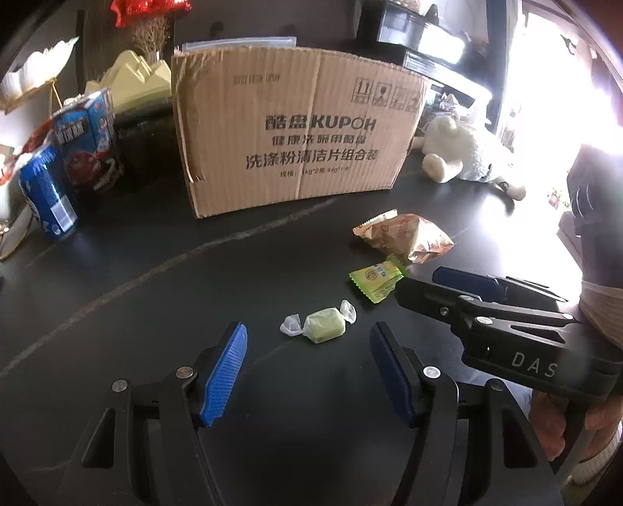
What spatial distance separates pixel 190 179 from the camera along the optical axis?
17.0cm

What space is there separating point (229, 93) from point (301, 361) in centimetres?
18.6

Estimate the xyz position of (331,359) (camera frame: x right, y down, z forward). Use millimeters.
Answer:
(15, 61, 146)

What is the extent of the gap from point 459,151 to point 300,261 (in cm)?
35.1

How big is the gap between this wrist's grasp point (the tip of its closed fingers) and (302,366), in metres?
0.031

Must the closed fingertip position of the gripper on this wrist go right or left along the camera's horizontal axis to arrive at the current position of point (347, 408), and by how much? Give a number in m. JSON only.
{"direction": "right", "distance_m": 0.024}

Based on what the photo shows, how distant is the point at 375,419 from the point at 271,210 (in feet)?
0.651

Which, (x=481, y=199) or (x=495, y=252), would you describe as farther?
(x=481, y=199)

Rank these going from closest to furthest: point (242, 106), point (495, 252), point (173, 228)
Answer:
point (242, 106), point (173, 228), point (495, 252)

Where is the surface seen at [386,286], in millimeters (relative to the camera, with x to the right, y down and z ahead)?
(59, 17, 177)

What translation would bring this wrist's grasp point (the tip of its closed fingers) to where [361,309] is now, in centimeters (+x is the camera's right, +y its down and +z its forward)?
(4.0, -0.1, 4.2)

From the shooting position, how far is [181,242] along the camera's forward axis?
19.1 centimetres

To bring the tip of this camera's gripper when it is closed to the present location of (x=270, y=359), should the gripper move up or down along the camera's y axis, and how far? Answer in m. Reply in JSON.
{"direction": "down", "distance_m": 0.025}

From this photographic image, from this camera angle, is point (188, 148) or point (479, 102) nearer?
point (188, 148)

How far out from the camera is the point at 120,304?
0.475 feet

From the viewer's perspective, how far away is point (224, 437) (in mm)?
106

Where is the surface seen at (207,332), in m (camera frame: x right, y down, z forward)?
(-0.068, 0.046, 0.146)

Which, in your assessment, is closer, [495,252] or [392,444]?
[392,444]

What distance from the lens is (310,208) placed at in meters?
0.237

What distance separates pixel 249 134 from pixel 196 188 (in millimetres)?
64

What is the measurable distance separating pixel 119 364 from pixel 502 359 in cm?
21.5

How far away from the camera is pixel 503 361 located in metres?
0.062

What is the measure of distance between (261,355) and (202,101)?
0.175m

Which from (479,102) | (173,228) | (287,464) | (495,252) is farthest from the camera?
(479,102)

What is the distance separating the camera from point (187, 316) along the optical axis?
0.150 metres

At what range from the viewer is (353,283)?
0.186 m

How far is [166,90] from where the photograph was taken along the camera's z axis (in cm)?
25.1
